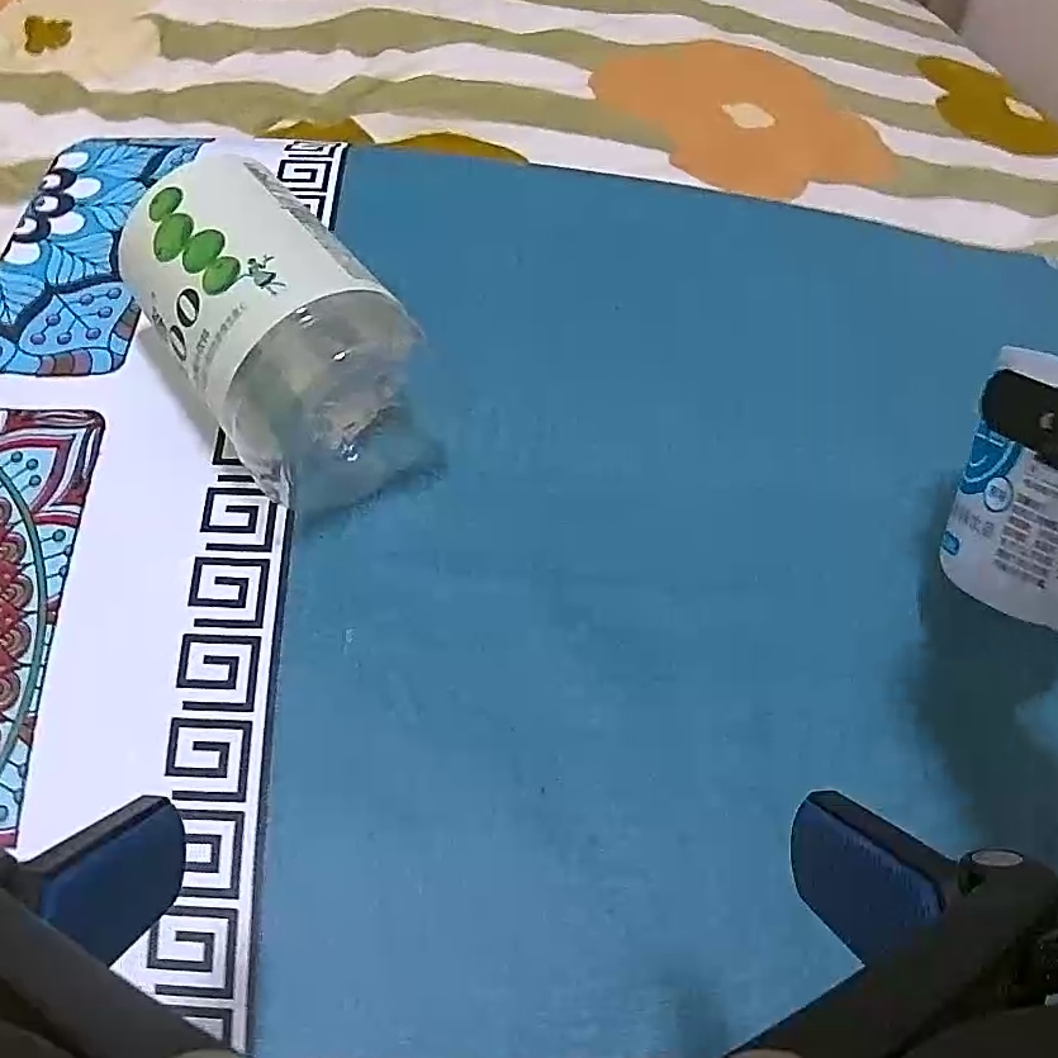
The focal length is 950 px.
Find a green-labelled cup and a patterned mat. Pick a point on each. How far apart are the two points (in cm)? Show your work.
Green-labelled cup: at (267, 345), depth ≈ 23.7 cm
Patterned mat: at (0, 598), depth ≈ 24.5 cm
Gap across the image ≈ 10.6 cm
Depth gap = 24.5 − 23.7 = 0.8 cm
Straight-line distance = √(gap across the image² + depth gap²) = √(10.6² + 0.8²) = 10.6 cm
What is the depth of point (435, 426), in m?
0.30
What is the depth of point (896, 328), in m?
0.36
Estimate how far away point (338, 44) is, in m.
0.77
